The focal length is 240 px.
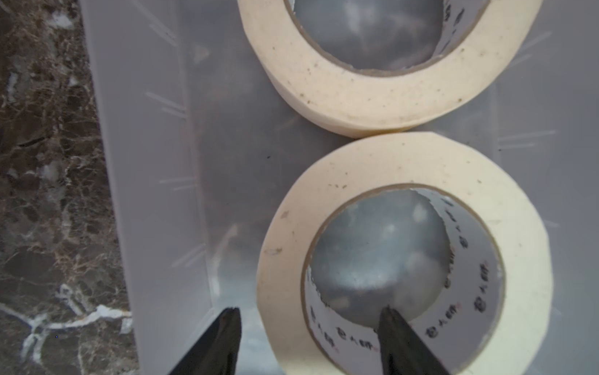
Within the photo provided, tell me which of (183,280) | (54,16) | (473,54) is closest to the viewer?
(473,54)

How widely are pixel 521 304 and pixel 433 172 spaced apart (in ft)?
0.196

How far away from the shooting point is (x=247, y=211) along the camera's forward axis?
139mm

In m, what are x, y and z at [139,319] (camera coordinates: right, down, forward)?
(-0.057, 0.044, 0.091)

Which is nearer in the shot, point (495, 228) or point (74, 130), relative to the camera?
point (495, 228)

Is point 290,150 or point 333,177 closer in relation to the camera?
point 333,177

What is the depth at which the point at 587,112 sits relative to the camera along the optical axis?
0.259 ft

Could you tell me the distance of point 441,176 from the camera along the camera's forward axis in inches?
3.51

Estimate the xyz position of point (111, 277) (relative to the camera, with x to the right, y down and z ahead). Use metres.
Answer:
(-0.113, 0.050, 0.154)

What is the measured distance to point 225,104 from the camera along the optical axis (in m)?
0.135

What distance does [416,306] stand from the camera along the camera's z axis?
135 mm

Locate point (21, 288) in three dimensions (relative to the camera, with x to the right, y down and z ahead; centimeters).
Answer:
(-17.2, 5.8, 16.0)

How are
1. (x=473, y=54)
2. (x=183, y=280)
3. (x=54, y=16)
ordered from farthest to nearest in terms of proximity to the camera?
(x=54, y=16) > (x=183, y=280) > (x=473, y=54)

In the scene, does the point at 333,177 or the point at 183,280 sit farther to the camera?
the point at 183,280

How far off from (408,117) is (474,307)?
8.5 centimetres

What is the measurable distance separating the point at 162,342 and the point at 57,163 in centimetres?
12.3

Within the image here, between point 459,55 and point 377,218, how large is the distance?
0.079 meters

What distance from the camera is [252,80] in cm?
13.3

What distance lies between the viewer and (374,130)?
9.6 cm

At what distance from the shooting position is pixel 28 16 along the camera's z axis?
0.472ft

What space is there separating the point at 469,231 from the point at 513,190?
0.078 ft

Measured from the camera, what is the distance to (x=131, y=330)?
156mm

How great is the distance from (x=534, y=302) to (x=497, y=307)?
0.043 feet
